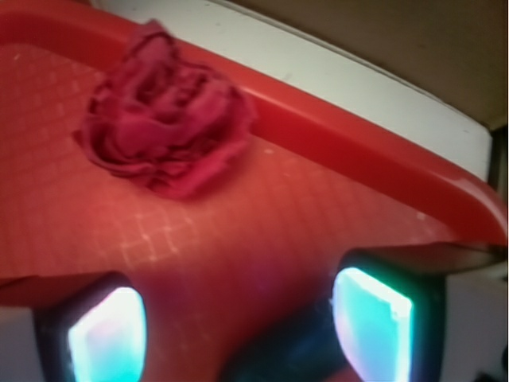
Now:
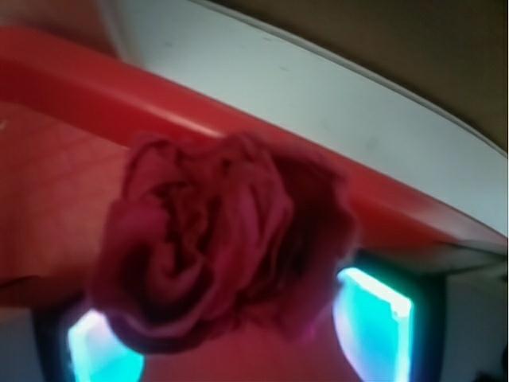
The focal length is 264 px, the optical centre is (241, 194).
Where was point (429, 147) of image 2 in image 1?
[337, 82]
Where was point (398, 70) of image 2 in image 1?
[305, 21]
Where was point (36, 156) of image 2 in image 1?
[35, 74]
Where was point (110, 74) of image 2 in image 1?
[84, 15]
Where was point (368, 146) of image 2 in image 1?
[281, 79]
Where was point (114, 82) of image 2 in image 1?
[85, 19]
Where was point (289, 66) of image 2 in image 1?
[221, 22]
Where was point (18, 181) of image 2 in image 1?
[22, 89]
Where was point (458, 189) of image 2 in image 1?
[364, 116]
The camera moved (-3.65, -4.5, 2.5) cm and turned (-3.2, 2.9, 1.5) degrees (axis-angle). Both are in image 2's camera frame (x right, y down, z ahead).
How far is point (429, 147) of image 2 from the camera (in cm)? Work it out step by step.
Same point in image 1: (337, 82)
Lens distortion: too large to triangulate
Depth ≈ 10.2 cm
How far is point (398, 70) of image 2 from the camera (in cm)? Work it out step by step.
Same point in image 1: (305, 21)
Lens distortion: too large to triangulate
Depth ≈ 9.4 cm
